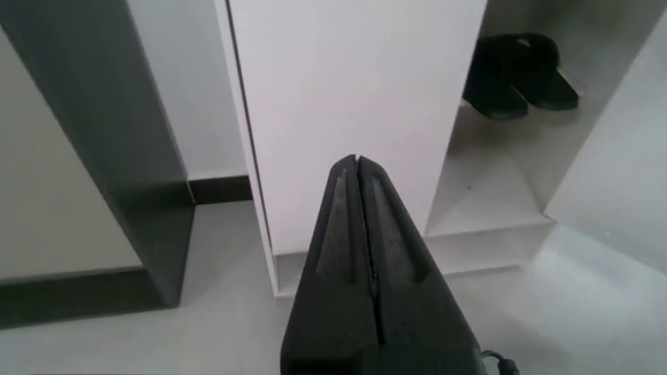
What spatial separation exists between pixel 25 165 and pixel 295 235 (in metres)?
0.363

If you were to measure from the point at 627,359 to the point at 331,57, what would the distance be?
28.99 inches

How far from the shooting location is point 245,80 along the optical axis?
413 mm

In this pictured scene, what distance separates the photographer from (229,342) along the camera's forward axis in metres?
0.659

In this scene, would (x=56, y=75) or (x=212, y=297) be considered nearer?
(x=56, y=75)

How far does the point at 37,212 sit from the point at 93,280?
175 millimetres

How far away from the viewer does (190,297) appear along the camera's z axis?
719 millimetres

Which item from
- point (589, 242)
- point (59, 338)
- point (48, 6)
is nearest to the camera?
point (48, 6)

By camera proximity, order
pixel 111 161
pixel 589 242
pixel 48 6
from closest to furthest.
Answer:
pixel 48 6 → pixel 111 161 → pixel 589 242

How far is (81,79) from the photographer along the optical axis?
0.450 metres

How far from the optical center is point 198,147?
2.612 ft

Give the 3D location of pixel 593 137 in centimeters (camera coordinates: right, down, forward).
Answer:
(39.2, -7.6, 56.5)

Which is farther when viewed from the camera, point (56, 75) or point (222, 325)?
point (222, 325)

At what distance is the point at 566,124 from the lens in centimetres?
61.5

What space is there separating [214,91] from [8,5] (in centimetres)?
38.6

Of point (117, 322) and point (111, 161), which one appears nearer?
point (111, 161)

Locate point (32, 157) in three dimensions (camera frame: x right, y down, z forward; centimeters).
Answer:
(-36.1, -3.6, 43.6)

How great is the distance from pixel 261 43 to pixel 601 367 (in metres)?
0.765

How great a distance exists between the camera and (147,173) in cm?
62.2

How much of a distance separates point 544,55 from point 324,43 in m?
0.410

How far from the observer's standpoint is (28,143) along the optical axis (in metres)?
0.422

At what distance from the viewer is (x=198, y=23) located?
634mm

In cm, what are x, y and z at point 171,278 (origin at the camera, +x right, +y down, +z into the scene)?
(-29.8, 16.6, 67.8)
